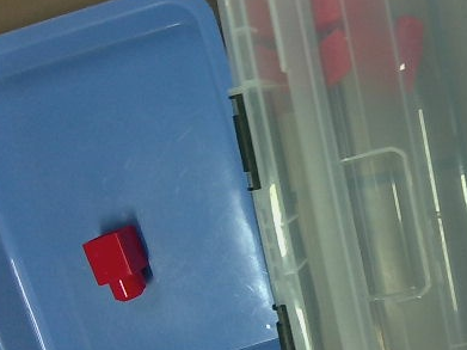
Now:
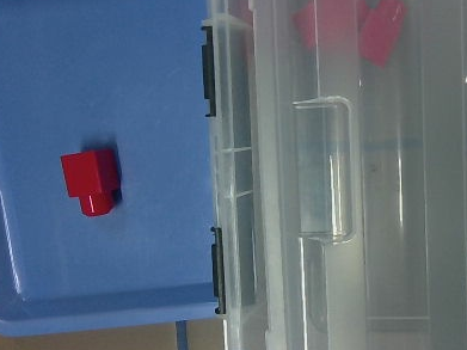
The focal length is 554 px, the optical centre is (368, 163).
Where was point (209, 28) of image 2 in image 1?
[239, 96]
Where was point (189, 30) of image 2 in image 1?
[194, 87]
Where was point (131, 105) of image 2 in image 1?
[146, 176]
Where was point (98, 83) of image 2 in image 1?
[107, 159]
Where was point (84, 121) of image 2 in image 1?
[98, 201]
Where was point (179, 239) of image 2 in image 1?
[220, 306]
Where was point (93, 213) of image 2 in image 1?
[127, 297]
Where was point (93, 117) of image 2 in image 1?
[108, 196]
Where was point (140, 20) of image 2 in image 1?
[140, 87]
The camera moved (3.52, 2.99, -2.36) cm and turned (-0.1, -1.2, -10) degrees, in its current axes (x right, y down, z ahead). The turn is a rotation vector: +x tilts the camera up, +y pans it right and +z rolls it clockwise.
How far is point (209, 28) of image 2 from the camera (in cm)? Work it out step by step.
In image 1: (239, 96)
Lens distortion: small
Without the rotation = (239, 96) rotated by (0.1, 1.2, 10) degrees = (265, 75)
Parallax in x = 265 - 209 = 56 px
Pixels from centre = 265 - 368 = -103 px
Depth = (focal length * move right - pixels from centre * move ahead) / parallax = (554 * 3.52 - (-103) * (-2.36)) / 56 = (1950.08 - 243.08) / 56 = 1707 / 56 = 30.5 cm
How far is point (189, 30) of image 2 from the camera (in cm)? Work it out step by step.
In image 1: (194, 87)
Lens distortion: small
Without the rotation = (194, 87) rotated by (0.1, 1.2, 10) degrees = (222, 59)
Parallax in x = 222 - 189 = 33 px
Pixels from centre = 222 - 368 = -146 px
Depth = (focal length * move right - pixels from centre * move ahead) / parallax = (554 * 3.52 - (-146) * (-2.36)) / 33 = (1950.08 - 344.56) / 33 = 1605.52 / 33 = 48.7 cm
